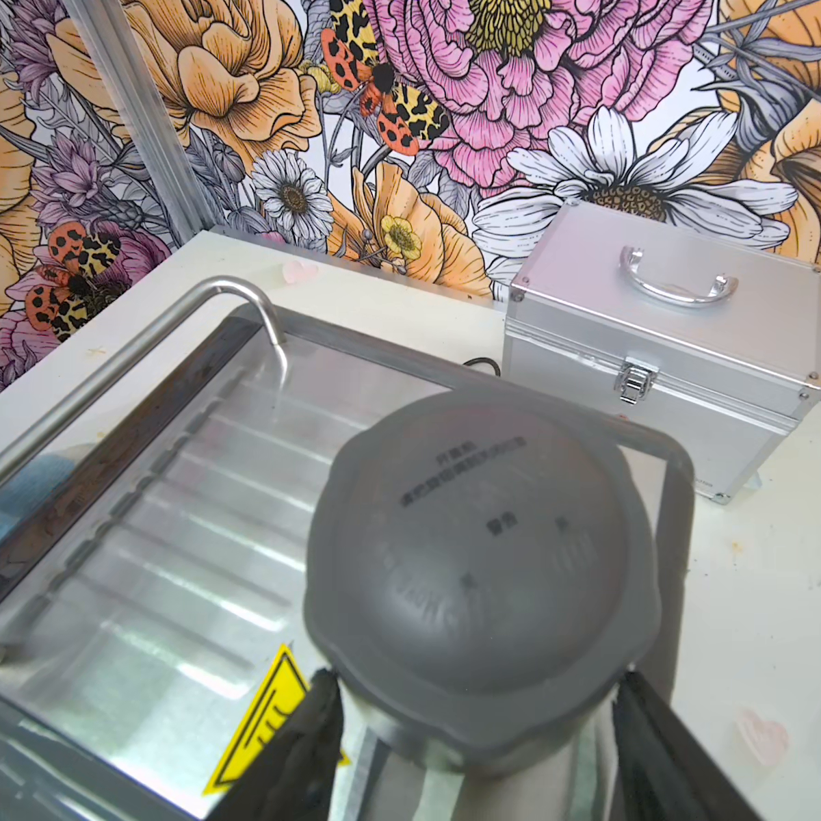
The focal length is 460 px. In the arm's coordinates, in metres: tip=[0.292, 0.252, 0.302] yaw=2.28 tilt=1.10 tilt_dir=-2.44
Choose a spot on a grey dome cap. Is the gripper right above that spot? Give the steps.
Grey dome cap: pixel (473, 567)
Where the gripper would land: (475, 766)
Error right in the picture ≈ -0.003 m
Error up in the picture ≈ 0.017 m
Picture right, in the arm's axes = (cos(yaw), sin(yaw)) = (cos(2.28), sin(2.28)) = (-0.651, 0.759)
Picture up, in the arm's axes = (-sin(yaw), cos(yaw)) = (-0.759, -0.651)
Move = error right × picture right + error up × picture up = -0.003 × (-0.651, 0.759) + 0.017 × (-0.759, -0.651) = (-0.011, -0.013) m
Target = tip + move = (0.292, 0.252) + (-0.011, -0.013) = (0.281, 0.239) m
Length of the move = √((-0.011)² + (-0.013)²) = 0.017 m
Lined up (within 0.02 m)? 0.017 < 0.02, so yes
